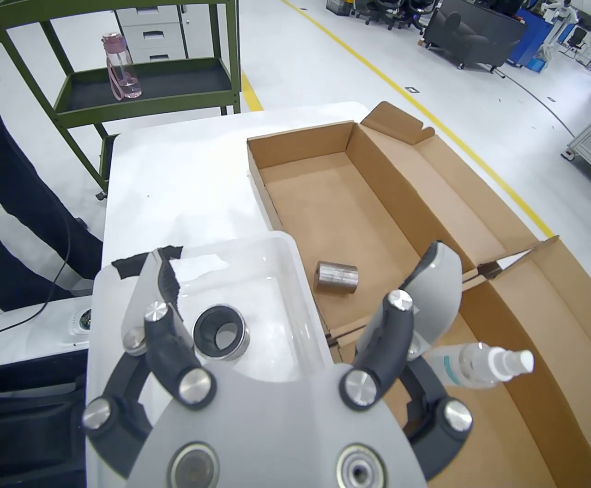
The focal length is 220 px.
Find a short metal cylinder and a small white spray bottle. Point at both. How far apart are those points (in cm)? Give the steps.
Short metal cylinder: pixel (335, 277), depth ~ 28.0 cm
Small white spray bottle: pixel (479, 364), depth ~ 16.9 cm
Offset across the image ~ 11.3 cm
Depth offset = 28.0 - 16.9 = 11.1 cm
Total distance = sqrt(offset across the image**2 + depth offset**2) = sqrt(11.3**2 + 11.1**2) = 15.8 cm
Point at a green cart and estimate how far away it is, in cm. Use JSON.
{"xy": [151, 106], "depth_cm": 76.8}
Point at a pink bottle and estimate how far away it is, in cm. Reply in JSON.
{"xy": [120, 69], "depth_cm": 76.8}
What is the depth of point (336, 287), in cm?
28.3
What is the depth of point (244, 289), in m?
0.301
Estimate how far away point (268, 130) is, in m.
0.485
